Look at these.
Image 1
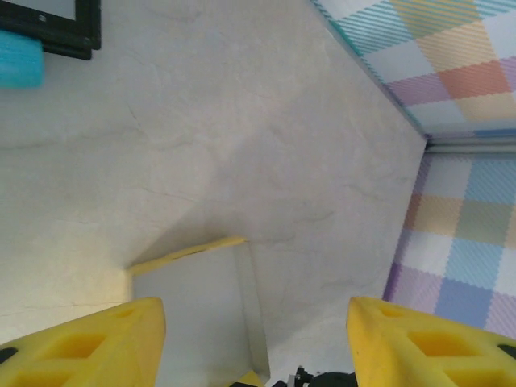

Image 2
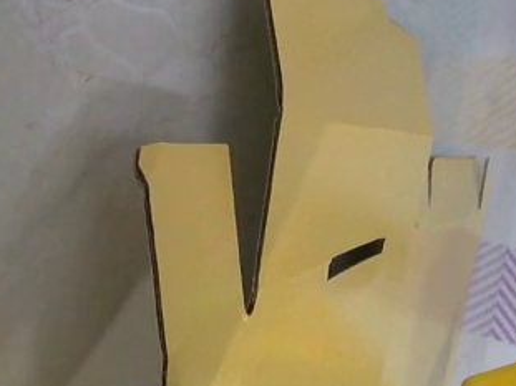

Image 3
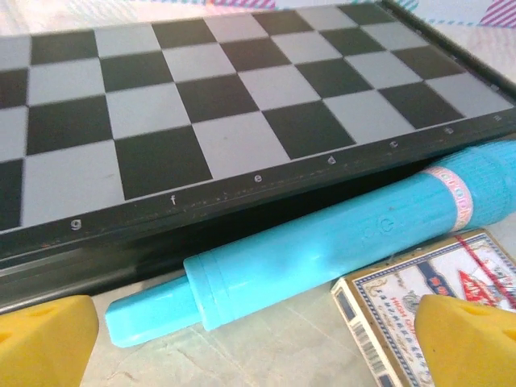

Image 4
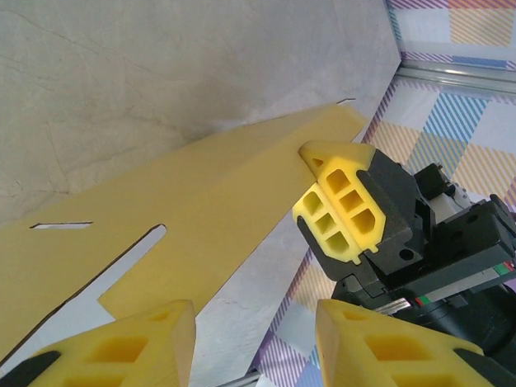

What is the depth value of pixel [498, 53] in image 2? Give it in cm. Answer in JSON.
{"estimate_cm": 38.2}

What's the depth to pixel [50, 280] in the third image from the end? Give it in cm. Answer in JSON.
{"estimate_cm": 8.8}

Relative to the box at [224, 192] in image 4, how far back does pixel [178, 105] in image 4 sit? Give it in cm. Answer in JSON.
{"estimate_cm": 17.2}

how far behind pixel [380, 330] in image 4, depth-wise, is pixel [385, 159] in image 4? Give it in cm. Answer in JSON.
{"estimate_cm": 10.6}

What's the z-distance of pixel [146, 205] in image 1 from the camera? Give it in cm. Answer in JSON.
{"estimate_cm": 33.4}

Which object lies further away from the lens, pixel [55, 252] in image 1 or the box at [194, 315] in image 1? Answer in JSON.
{"estimate": "box at [194, 315] in image 1"}

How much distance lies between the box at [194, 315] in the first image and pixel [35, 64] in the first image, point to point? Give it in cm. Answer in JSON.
{"estimate_cm": 30.1}

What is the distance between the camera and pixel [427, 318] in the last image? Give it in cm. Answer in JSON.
{"estimate_cm": 15.6}

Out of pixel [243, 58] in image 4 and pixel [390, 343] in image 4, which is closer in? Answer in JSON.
{"estimate": "pixel [390, 343] in image 4"}

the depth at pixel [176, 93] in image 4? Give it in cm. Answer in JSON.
{"estimate_cm": 29.9}

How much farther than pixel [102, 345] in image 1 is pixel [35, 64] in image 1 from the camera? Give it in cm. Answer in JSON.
{"estimate_cm": 16.9}

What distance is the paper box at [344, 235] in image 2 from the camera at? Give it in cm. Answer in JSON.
{"estimate_cm": 16.4}

